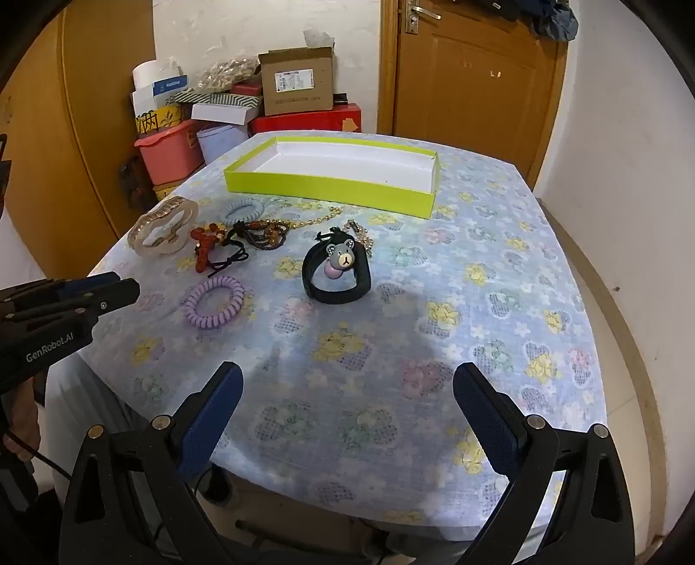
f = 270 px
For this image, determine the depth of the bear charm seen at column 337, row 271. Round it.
approximately 22 centimetres
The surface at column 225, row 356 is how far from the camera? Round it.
approximately 18 centimetres
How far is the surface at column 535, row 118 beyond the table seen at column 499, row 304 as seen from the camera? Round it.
approximately 64 centimetres
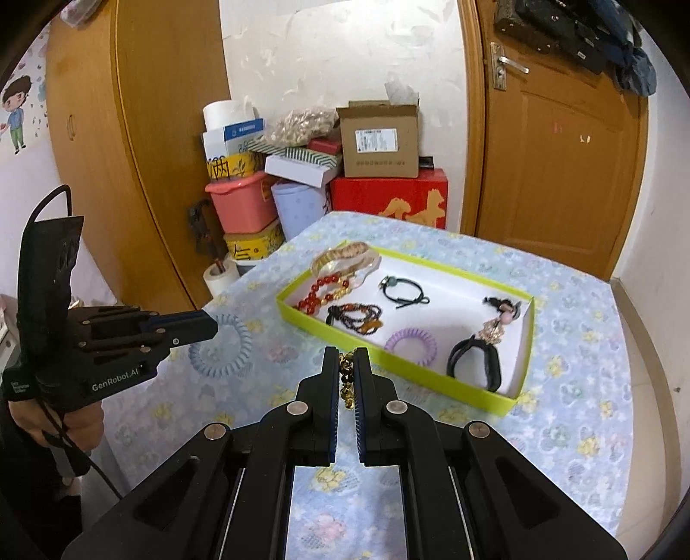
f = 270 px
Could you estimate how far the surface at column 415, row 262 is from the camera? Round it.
approximately 35 centimetres
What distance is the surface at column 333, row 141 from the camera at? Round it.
approximately 77 centimetres
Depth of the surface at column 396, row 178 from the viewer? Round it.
approximately 80 centimetres
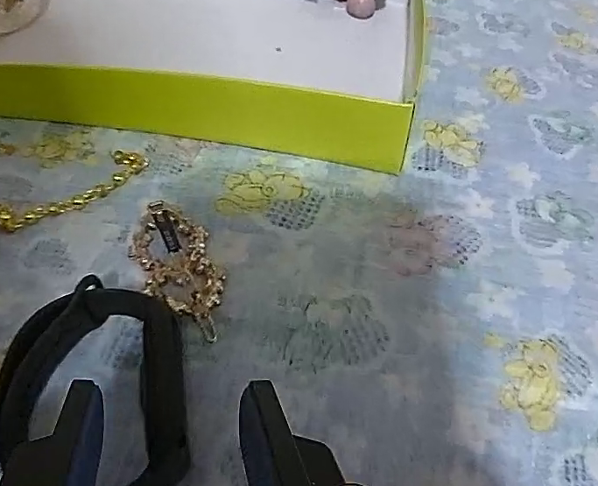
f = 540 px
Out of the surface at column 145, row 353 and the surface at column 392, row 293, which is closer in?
the surface at column 145, row 353
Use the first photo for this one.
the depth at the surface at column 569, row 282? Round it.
approximately 22 centimetres
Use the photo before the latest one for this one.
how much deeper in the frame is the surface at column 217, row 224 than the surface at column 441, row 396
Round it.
approximately 73 centimetres
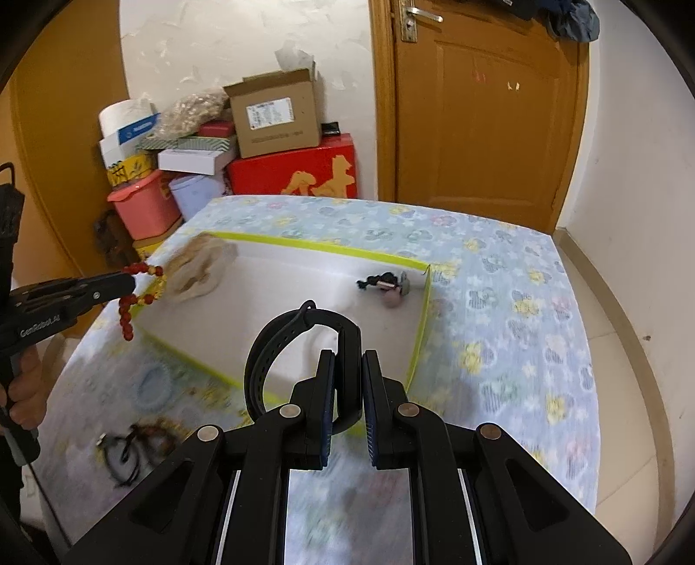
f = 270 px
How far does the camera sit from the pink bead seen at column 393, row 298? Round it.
approximately 23 centimetres
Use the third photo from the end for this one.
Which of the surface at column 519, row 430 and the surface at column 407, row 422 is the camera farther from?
the surface at column 519, row 430
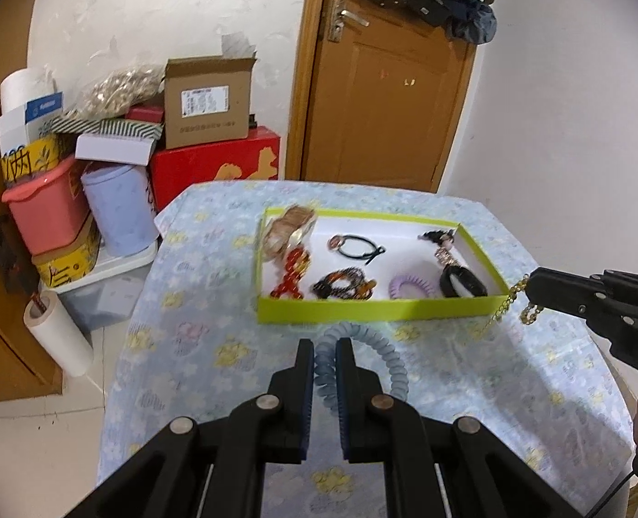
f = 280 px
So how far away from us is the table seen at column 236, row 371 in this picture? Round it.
approximately 21 centimetres
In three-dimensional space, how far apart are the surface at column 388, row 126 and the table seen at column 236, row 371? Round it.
approximately 118 centimetres
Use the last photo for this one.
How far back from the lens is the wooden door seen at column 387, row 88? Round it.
approximately 98 centimetres
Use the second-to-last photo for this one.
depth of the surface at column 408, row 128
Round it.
approximately 77 centimetres
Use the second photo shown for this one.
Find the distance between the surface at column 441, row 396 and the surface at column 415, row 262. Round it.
approximately 18 centimetres
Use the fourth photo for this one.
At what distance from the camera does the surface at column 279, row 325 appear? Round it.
approximately 13 centimetres
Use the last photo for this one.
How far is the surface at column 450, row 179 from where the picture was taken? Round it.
approximately 150 centimetres
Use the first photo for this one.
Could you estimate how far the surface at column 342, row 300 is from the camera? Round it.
approximately 21 centimetres
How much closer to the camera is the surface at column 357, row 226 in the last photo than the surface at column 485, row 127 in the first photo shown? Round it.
56 centimetres
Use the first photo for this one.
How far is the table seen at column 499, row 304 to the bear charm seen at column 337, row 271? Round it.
approximately 15 centimetres
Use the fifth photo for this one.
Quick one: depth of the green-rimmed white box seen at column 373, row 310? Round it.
approximately 25 centimetres
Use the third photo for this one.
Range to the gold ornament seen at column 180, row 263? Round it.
approximately 17 centimetres
